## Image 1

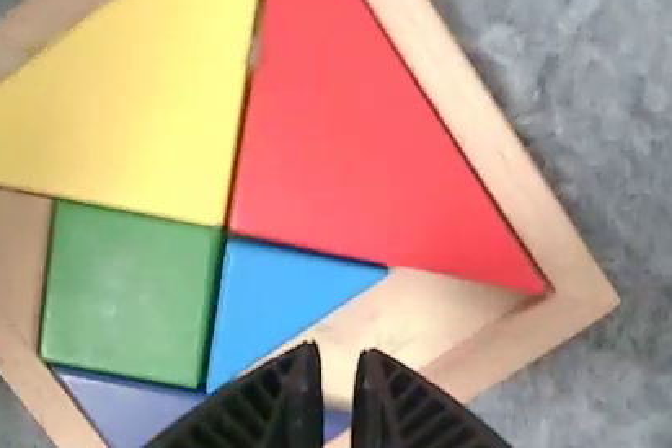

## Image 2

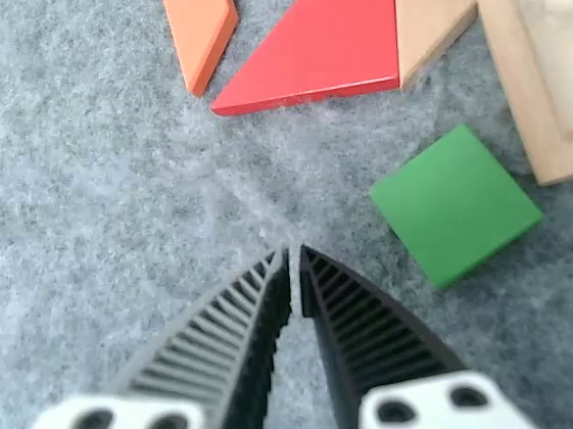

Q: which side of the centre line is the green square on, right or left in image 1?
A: left
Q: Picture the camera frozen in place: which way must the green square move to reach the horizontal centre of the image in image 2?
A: left
